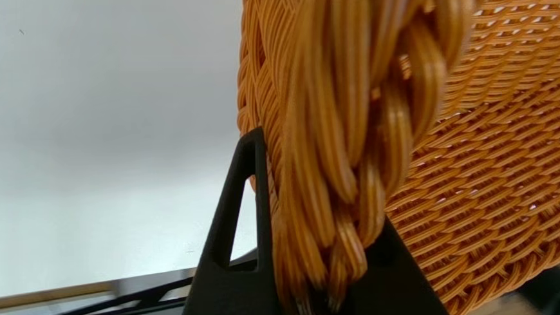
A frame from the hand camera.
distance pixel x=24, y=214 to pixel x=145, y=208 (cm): 9.1
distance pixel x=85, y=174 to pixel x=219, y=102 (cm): 11.8
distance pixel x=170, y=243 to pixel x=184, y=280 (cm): 5.6
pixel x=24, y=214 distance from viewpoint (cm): 30.7
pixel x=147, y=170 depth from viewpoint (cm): 33.2
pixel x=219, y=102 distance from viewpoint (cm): 33.0
